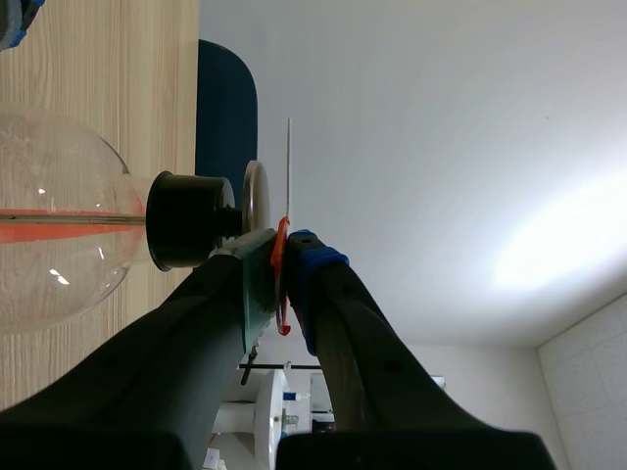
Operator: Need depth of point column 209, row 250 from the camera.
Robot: 14.3 cm
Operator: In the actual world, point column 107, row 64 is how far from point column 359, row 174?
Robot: 104.7 cm
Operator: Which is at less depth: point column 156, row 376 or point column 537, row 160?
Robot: point column 156, row 376
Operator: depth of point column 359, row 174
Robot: 130.8 cm
